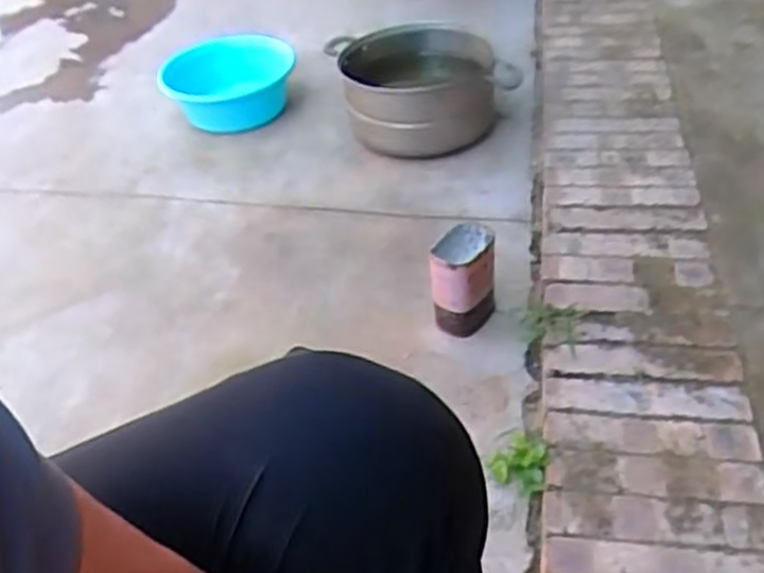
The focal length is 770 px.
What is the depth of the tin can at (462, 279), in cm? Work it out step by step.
Edge pixels: (462, 222), (462, 337)
True size: about 15.5 cm
Apparent size = 337 - 222 = 115 px
Distance from the camera = focal length * true size / apparent size = 770 * 15.5 / 115 = 103.8 cm
